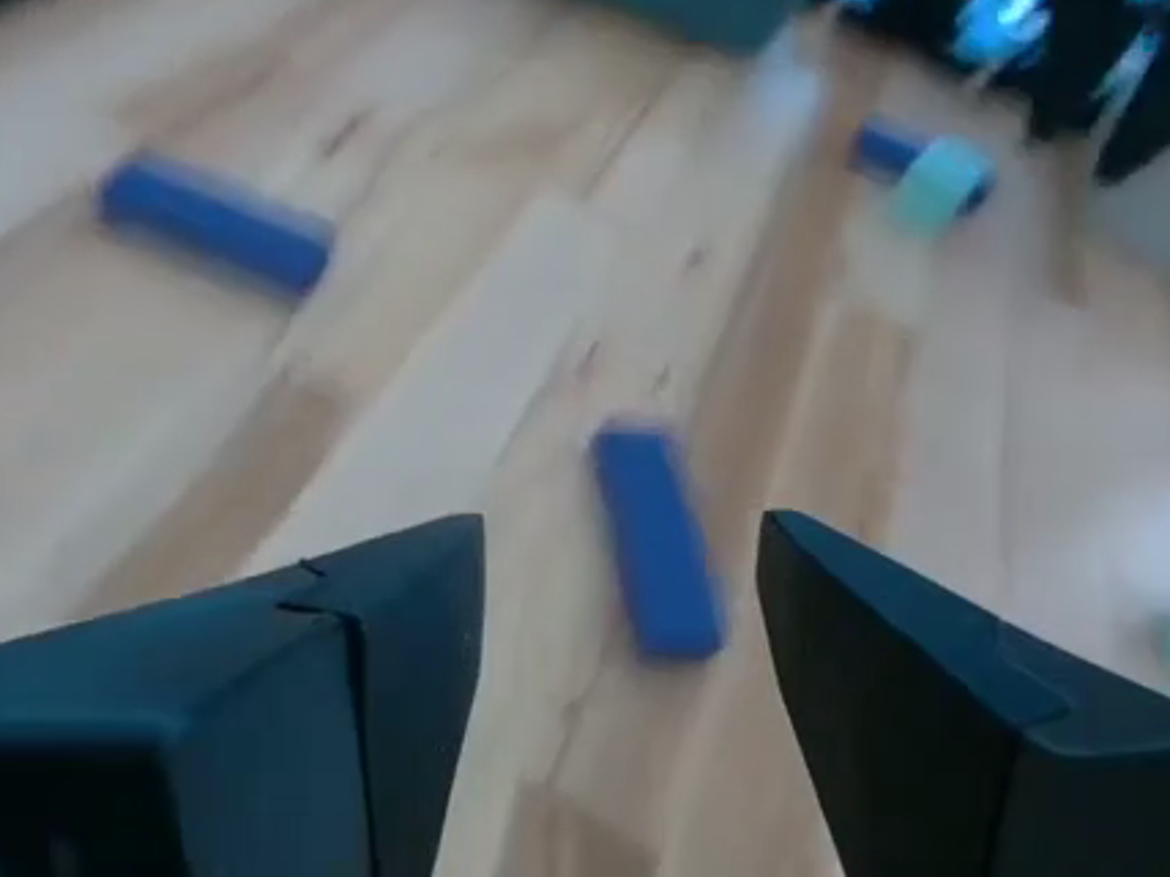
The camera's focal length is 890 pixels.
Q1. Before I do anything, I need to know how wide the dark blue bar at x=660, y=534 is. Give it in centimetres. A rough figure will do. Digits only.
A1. 3

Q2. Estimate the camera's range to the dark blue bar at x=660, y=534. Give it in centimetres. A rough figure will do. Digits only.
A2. 26

